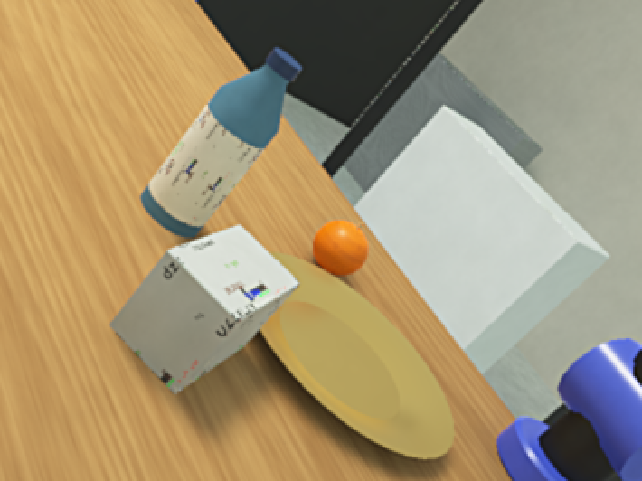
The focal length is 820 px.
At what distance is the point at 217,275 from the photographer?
567mm

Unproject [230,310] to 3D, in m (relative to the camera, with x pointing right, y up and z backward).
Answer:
(-0.060, -0.046, -0.541)

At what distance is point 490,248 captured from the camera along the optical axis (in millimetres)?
2342

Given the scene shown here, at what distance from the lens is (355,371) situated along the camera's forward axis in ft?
2.541

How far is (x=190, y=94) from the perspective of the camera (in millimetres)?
1090

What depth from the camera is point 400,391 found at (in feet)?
2.645

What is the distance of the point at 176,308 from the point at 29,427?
13.6 centimetres

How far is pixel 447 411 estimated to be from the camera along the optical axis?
809mm

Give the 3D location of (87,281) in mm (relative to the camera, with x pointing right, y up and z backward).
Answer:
(-173, -30, -596)

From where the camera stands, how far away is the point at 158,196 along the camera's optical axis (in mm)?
738

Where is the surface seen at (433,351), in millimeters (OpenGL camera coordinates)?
(127, -128, -960)

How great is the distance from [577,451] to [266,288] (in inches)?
15.69

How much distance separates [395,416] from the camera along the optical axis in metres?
0.758

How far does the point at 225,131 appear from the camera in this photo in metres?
0.707
